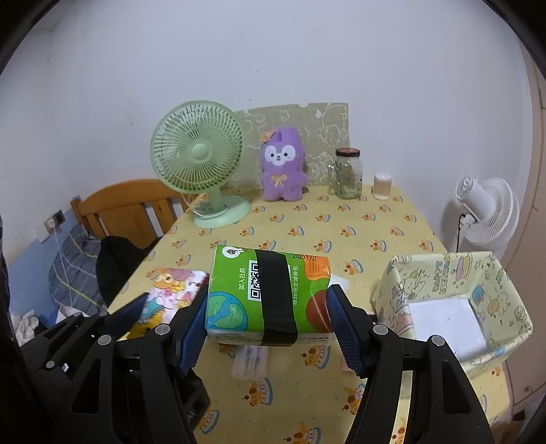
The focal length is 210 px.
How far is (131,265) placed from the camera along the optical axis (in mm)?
752

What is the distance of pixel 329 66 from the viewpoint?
46.4cm

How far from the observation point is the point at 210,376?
22.0 centimetres

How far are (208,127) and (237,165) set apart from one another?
120 millimetres

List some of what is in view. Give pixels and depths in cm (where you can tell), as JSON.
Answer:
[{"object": "green desk fan", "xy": [201, 164], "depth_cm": 41.2}, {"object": "purple plush", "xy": [282, 164], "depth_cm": 57.0}, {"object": "small swab container", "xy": [381, 181], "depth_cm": 53.0}, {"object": "white floor fan", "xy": [488, 212]}, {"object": "green tissue pack", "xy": [270, 294], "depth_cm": 10.5}, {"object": "glass jar", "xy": [348, 172]}]

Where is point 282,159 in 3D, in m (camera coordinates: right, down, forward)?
(0.031, -0.212, 0.570)

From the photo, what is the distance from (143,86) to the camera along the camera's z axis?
531mm

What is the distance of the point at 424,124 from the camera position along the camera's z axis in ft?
1.628

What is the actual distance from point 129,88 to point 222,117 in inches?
22.32

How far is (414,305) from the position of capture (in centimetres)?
24.2

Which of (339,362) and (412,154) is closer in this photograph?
(339,362)

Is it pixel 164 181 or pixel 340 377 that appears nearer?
pixel 340 377

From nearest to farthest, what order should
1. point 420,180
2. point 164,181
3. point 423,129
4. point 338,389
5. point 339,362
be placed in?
point 338,389 < point 339,362 < point 164,181 < point 423,129 < point 420,180

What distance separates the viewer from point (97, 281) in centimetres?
64.1

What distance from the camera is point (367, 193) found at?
0.600 meters

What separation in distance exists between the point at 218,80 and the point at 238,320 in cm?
70.1

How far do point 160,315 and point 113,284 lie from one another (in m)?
0.781

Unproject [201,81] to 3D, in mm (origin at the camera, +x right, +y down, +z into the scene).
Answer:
(-229, -499, 528)
